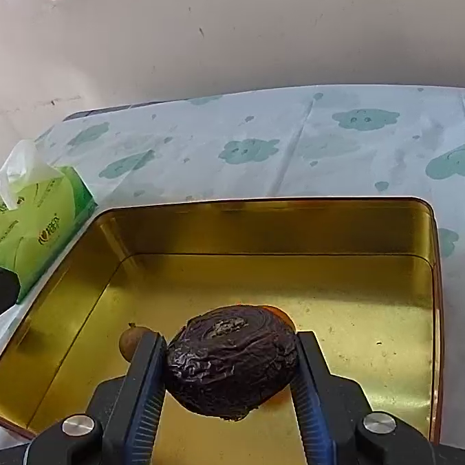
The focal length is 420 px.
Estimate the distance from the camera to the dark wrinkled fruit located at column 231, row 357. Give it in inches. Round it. 4 in, roughly.
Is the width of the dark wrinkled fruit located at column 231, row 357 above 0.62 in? Yes
